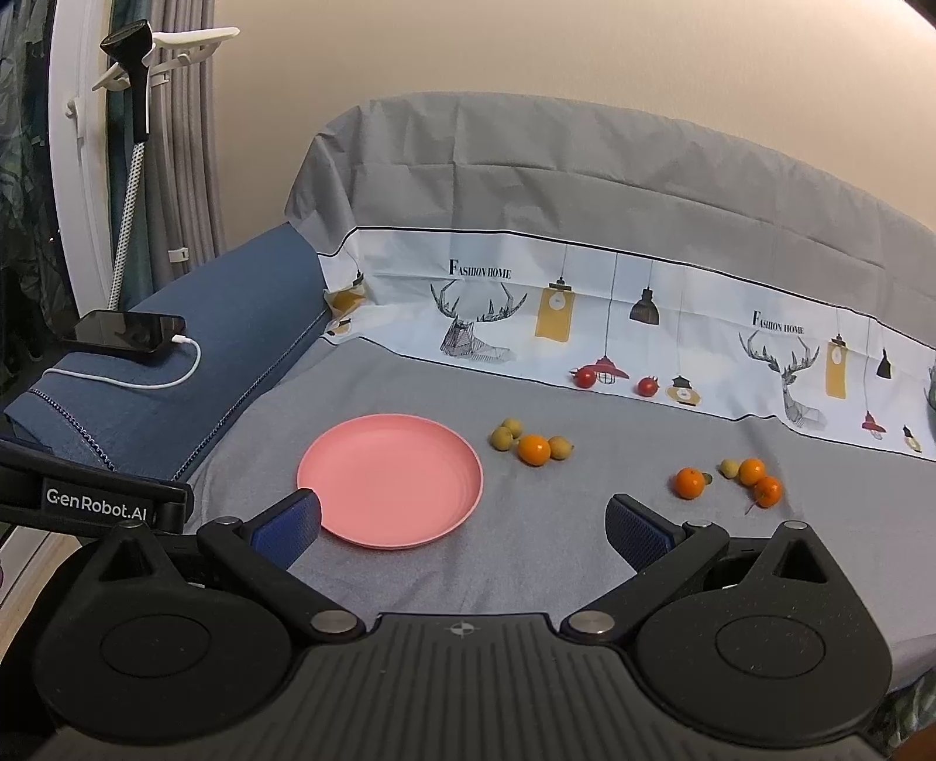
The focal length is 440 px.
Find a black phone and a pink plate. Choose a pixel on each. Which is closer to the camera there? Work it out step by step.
Black phone: at (141, 336), depth ≈ 37.7 cm
Pink plate: at (395, 482), depth ≈ 47.5 cm
Compare the depths: 37.7 < 47.5
Closer to the camera: black phone
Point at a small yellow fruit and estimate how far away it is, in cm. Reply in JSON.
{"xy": [560, 448], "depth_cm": 52.6}
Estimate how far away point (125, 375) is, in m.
0.347
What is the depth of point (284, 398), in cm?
55.7
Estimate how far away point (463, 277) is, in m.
0.793
